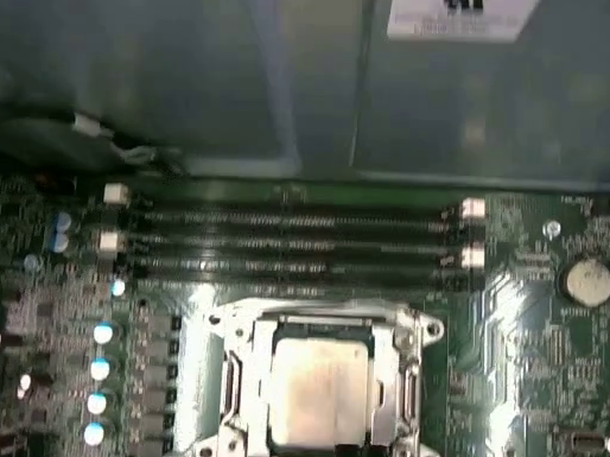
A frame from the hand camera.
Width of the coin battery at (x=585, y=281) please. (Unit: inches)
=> 0.8 inches
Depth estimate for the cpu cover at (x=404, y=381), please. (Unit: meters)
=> 0.195 meters
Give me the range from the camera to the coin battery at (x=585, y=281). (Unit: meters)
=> 0.200 meters
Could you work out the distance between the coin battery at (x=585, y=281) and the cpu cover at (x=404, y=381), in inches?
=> 3.5 inches
